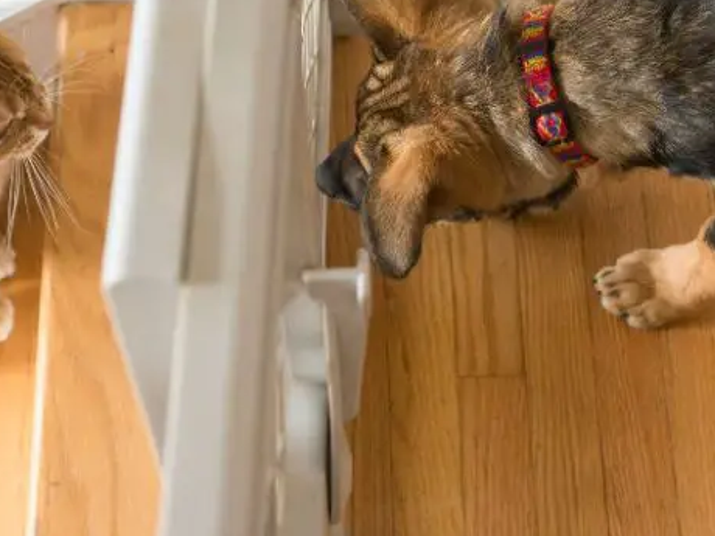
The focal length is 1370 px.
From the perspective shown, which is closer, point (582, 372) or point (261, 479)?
point (261, 479)

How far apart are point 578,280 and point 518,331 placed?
4.3 inches

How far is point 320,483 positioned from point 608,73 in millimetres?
507

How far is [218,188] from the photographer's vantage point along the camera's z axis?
0.78 m

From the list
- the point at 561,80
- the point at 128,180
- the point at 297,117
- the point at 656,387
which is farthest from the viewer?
the point at 656,387

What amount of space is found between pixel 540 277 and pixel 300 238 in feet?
2.36

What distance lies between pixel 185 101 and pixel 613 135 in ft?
2.47

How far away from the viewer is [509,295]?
1761mm

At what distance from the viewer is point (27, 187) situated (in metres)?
1.83

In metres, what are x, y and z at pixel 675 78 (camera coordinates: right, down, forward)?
(0.32, -0.19, 1.38)

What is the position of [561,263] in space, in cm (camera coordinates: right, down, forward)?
(27, -1, 178)

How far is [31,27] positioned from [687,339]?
960 mm

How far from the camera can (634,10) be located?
140cm

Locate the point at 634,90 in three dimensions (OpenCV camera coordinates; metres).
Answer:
(0.28, -0.18, 1.39)

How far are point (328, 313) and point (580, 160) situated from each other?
38cm

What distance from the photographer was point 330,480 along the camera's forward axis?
1343 mm

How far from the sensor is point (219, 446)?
754 mm

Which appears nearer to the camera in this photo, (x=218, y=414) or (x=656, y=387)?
(x=218, y=414)

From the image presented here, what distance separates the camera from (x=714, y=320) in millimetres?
1735

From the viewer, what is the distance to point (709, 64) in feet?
4.47

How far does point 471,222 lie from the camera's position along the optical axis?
1.73 meters

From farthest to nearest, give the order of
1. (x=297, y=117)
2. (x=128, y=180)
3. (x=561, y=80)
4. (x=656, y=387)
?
(x=656, y=387) → (x=561, y=80) → (x=297, y=117) → (x=128, y=180)
